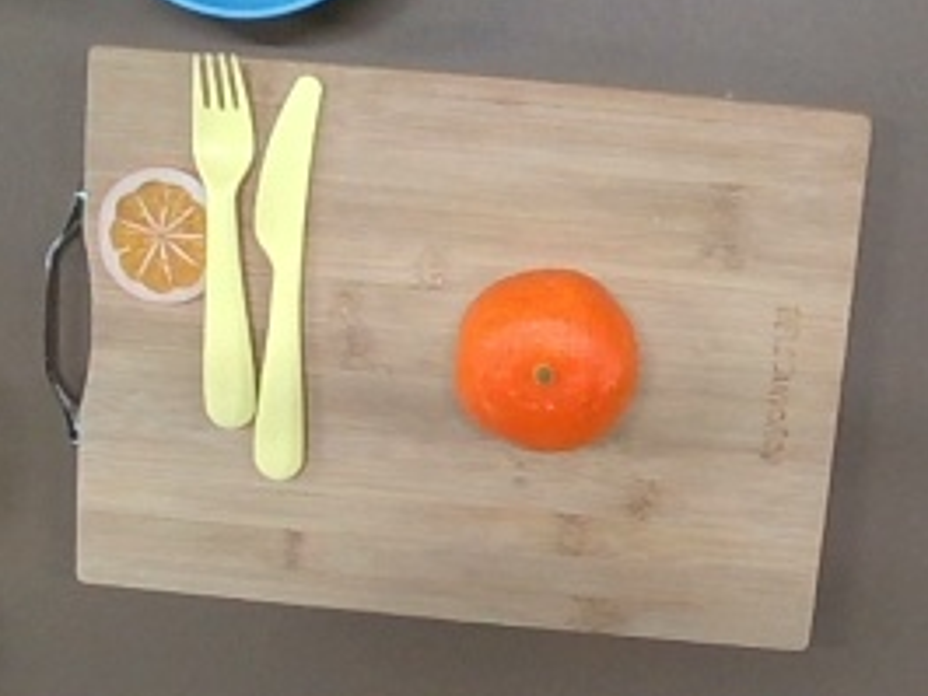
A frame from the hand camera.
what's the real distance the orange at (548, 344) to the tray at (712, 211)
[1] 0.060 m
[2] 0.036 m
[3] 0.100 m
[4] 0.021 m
3

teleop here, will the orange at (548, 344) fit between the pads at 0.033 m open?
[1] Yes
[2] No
2

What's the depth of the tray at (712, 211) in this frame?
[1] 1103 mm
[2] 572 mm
2

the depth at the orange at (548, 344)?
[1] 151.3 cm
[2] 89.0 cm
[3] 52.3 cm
3

